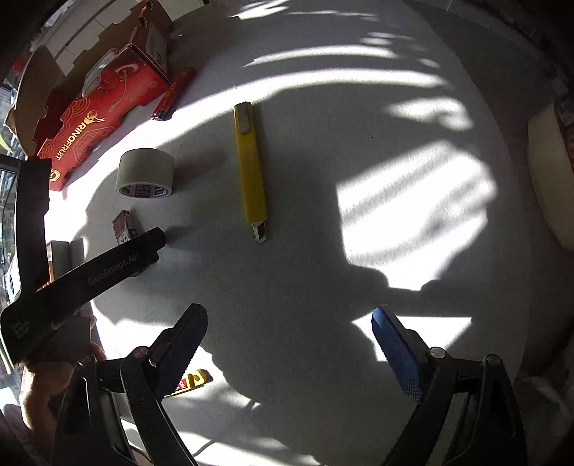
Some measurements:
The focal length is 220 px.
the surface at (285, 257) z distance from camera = 16.5 cm
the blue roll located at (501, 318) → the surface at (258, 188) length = No blue roll in view
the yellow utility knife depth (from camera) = 16.5 cm
